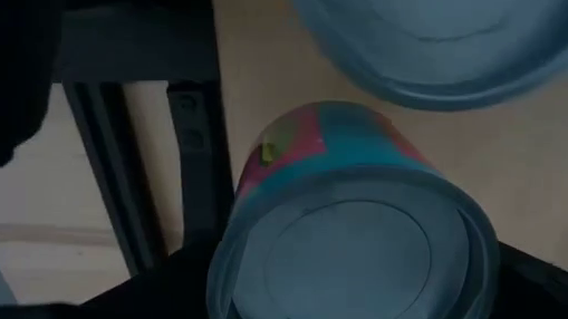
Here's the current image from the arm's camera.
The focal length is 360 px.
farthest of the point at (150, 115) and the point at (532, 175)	The point at (150, 115).
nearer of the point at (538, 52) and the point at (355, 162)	The point at (355, 162).
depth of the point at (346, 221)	8 cm.
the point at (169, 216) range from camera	25 cm.
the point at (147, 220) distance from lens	25 cm.
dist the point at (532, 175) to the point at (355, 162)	15 cm.
